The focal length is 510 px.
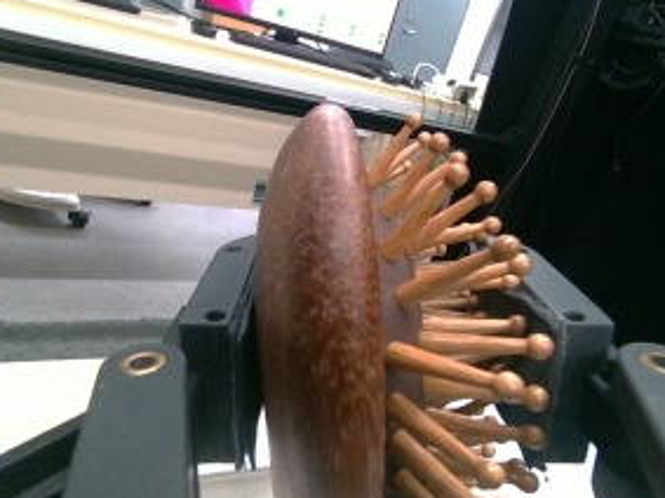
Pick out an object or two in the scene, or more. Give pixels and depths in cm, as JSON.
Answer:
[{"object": "desk", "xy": [59, 118], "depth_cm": 113.9}]

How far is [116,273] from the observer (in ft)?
5.12

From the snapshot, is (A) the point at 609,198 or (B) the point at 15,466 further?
(A) the point at 609,198

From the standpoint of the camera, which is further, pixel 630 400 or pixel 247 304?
pixel 247 304

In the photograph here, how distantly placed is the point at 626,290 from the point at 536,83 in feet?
1.84

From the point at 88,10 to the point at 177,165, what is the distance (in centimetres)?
39.8

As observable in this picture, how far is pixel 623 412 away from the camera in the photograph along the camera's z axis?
2.71 inches

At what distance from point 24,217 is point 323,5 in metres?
1.20

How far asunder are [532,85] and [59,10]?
1.08 meters

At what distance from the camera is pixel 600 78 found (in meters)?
1.25

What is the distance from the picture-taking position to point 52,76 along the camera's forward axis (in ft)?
3.57

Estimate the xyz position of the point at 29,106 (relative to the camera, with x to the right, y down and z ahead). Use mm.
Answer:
(-668, -313, 1100)

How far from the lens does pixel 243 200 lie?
1.44 metres

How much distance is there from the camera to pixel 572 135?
128.1 cm

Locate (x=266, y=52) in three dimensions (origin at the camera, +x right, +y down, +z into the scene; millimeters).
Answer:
(-177, -527, 1363)

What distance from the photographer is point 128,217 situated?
1.89 metres

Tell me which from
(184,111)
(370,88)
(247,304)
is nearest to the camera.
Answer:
(247,304)

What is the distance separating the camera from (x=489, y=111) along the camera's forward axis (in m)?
1.28
